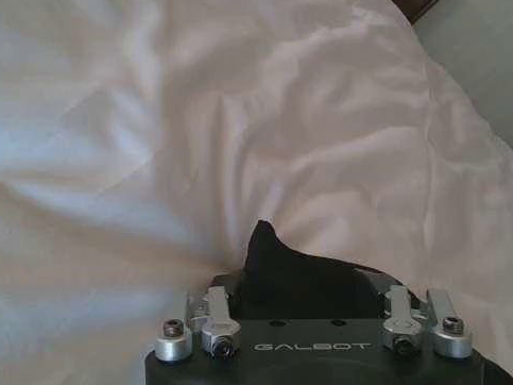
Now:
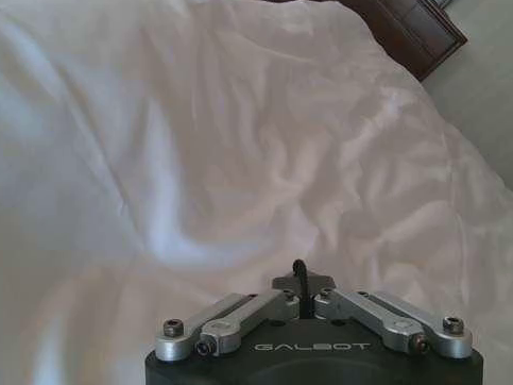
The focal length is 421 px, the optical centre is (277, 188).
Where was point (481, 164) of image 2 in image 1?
[467, 104]
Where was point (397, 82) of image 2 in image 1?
[375, 5]
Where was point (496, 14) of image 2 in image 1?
out of view
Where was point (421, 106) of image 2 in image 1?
[400, 33]
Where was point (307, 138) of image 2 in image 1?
[217, 22]
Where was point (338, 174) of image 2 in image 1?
[260, 73]
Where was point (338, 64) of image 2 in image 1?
out of view
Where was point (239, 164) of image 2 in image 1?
[57, 17]
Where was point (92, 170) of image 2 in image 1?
out of view
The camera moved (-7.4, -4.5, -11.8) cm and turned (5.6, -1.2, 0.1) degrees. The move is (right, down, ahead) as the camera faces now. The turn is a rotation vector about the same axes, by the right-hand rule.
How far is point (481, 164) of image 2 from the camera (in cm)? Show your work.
Match in image 1: (467, 104)
Lens distortion: small
With the camera's turn undone = (467, 104) rotated by (-5.6, 1.2, -0.1) degrees = (475, 145)
Parallax in y = 145 - 164 = -19 px
Pixels from centre = 145 - 188 = -43 px
Depth = (focal length * move down - pixels from centre * move ahead) / parallax = (421 * (-4.5) - (-43) * (-11.8)) / (-19) = (-1894.5 - 507.4) / (-19) = -2401.9 / (-19) = 126.4 cm
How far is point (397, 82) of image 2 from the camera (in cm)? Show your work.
Match in image 1: (375, 5)
Lens distortion: small
With the camera's turn undone = (375, 5) rotated by (-5.6, 1.2, -0.1) degrees = (380, 51)
Parallax in y = 51 - 82 = -31 px
Pixels from centre = 51 - 188 = -137 px
Depth = (focal length * move down - pixels from centre * move ahead) / parallax = (421 * (-4.5) - (-137) * (-11.8)) / (-31) = (-1894.5 - 1616.6) / (-31) = -3511.1 / (-31) = 113.3 cm
